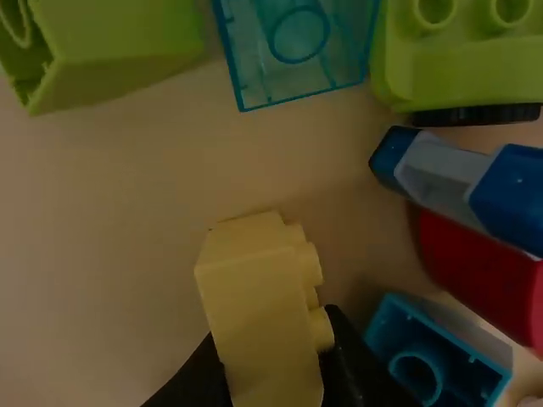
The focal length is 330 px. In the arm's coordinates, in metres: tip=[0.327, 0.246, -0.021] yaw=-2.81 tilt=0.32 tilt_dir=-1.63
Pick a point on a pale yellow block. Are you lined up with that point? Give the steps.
Pale yellow block: pixel (259, 297)
Where the gripper would land: (280, 326)
Offset right in the picture: about -0.007 m
Offset up in the picture: about 0.022 m
Picture right, in the arm's axes = (cos(yaw), sin(yaw)) = (cos(-2.81), sin(-2.81)) = (-0.946, -0.326)
Picture up, in the arm's axes = (-sin(yaw), cos(yaw)) = (0.326, -0.946)
Move = offset right * picture right + offset up * picture up = -0.007 * (-0.946, -0.326) + 0.022 * (0.326, -0.946) = (0.014, -0.019) m
Target = tip + move = (0.327, 0.246) + (0.014, -0.019) = (0.341, 0.227) m
Distance to move = sqrt(0.014^2 + (-0.019)^2) = 0.024 m
Lined up (within 0.02 m)? 0.024 >= 0.02, so no
